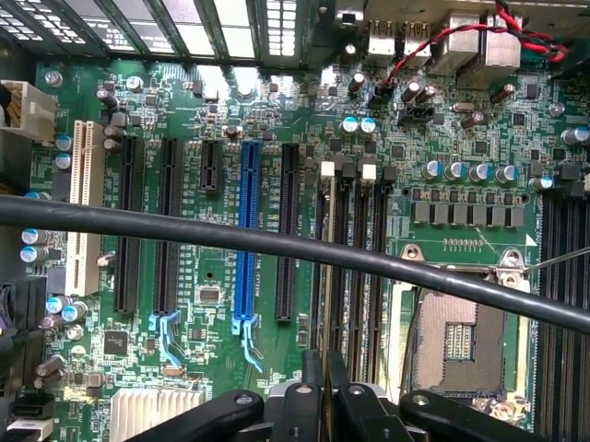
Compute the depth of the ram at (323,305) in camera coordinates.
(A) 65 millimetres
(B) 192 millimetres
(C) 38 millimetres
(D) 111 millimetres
B
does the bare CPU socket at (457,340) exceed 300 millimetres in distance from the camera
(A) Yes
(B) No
B
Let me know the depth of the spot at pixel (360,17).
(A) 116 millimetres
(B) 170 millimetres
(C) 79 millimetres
B
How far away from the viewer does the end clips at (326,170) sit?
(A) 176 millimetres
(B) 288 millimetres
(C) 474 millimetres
A
